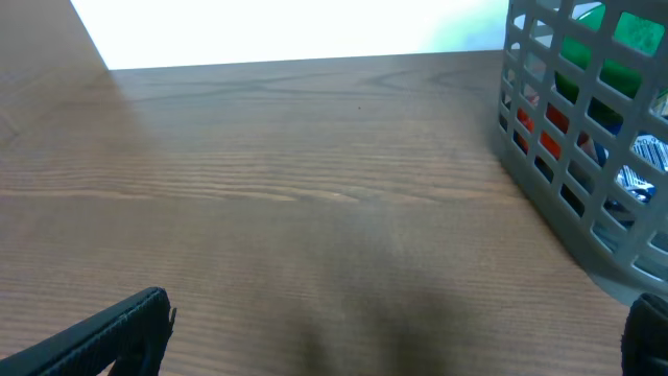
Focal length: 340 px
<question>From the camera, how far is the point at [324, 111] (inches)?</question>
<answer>18.1in.</answer>
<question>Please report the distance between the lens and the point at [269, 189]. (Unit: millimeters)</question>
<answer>354mm.</answer>
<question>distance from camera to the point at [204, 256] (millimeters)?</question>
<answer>296mm.</answer>
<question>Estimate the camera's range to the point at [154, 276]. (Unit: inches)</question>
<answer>11.2in.</answer>
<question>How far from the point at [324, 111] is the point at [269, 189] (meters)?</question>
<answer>0.159m.</answer>
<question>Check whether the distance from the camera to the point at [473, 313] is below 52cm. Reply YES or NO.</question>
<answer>YES.</answer>
